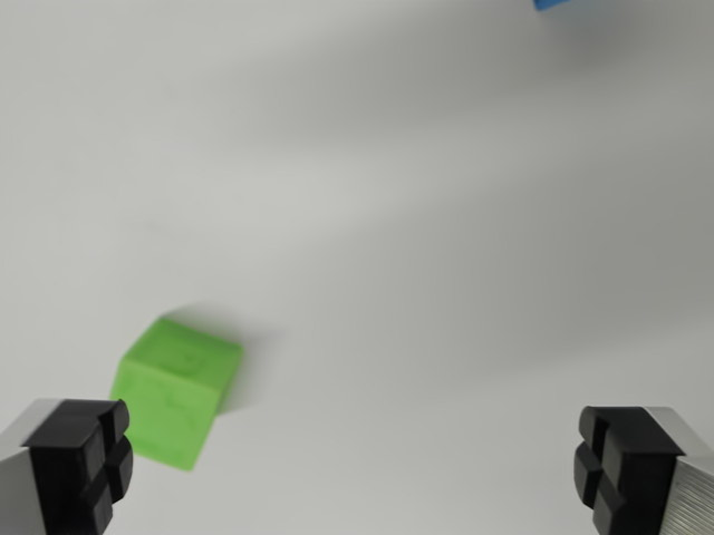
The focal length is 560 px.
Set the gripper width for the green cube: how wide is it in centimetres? 5.6 centimeters.
